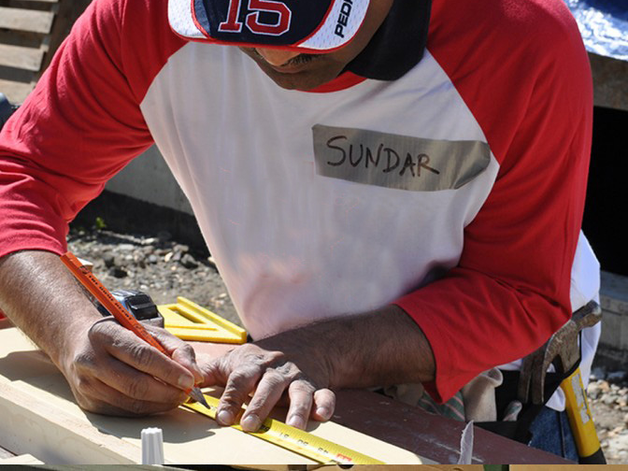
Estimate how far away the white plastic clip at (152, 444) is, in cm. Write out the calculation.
Endpoints: (152, 427), (153, 465)
Actual size ~ 4.6 cm
Size in the image = sqrt((153 - 152)**2 + (465 - 427)**2) = 38 px
Focal length ~ 1010 px
Distance from the camera = focal length * actual size / size in the image = 1010 * 4.6 / 38 = 122.3 cm
